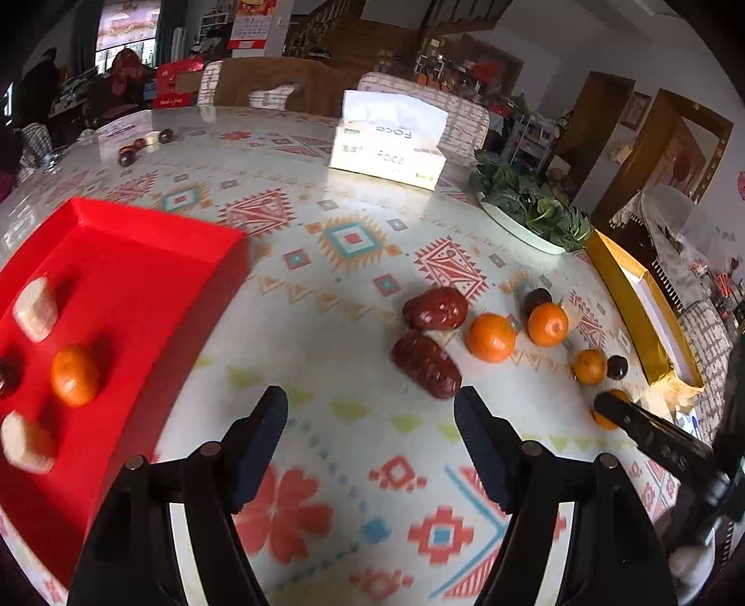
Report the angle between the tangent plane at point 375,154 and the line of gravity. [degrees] roughly 3°
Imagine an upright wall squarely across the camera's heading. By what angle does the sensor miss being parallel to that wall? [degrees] roughly 47°
